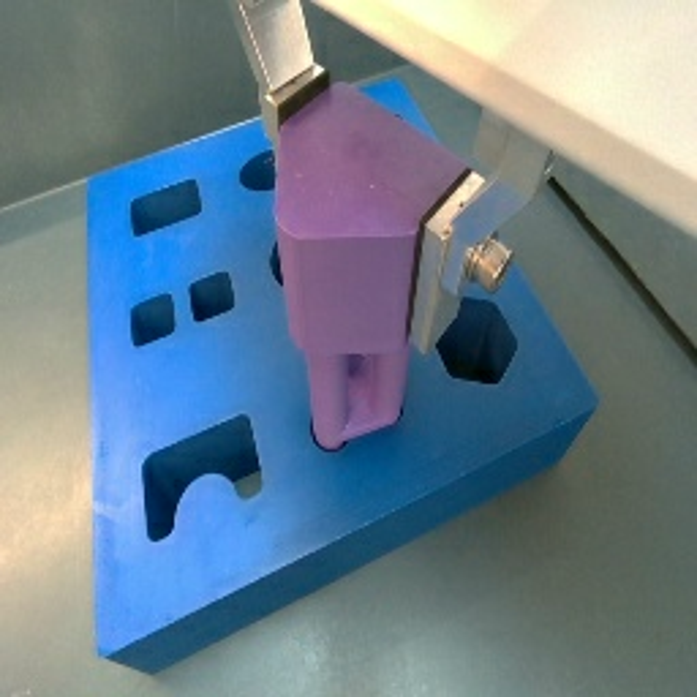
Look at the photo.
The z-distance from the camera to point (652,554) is 0.218 meters.
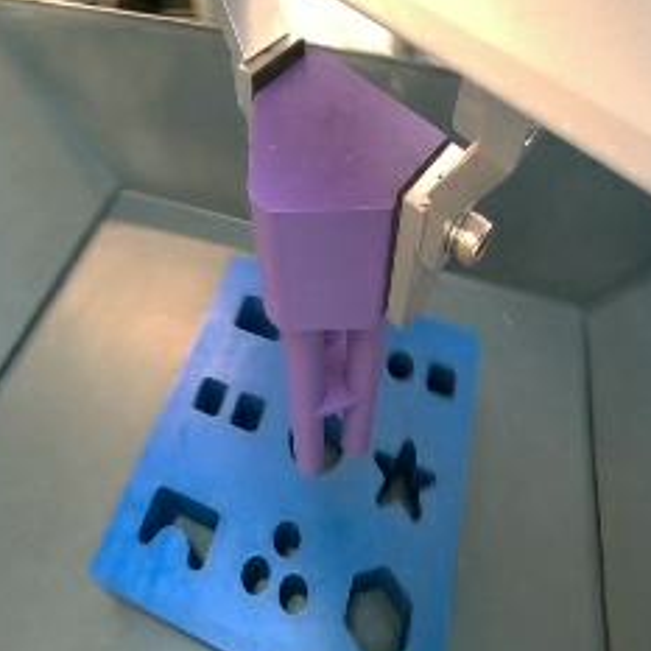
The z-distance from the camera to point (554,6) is 0.061 meters.
